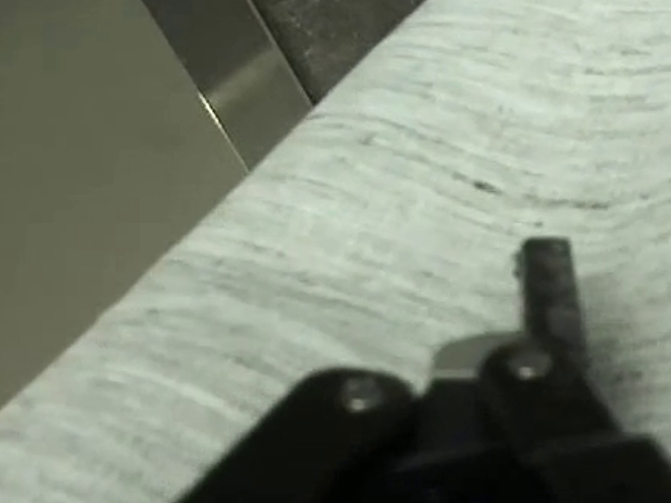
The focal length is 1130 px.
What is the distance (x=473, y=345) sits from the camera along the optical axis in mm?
139

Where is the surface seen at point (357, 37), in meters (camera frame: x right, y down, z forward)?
(0.041, -0.384, 2.016)

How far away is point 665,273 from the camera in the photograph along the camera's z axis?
0.17m

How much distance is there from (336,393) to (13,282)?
183.2cm

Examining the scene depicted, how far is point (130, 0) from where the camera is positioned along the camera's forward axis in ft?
6.62

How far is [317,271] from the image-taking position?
17.8 cm

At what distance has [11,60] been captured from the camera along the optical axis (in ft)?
6.15

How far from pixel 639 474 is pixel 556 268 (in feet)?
0.18

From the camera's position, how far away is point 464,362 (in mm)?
136

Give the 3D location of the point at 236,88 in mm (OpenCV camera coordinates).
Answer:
(-179, -301, 2100)

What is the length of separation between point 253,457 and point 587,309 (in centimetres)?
7.3

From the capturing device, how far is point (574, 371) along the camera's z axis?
126 mm

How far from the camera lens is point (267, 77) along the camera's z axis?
2.15 metres

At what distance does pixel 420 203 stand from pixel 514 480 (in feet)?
0.26

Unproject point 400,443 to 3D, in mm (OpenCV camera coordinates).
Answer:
(7, 20, 119)

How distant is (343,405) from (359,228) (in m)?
0.07

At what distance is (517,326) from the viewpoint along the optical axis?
165 mm

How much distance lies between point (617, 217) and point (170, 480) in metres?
0.08
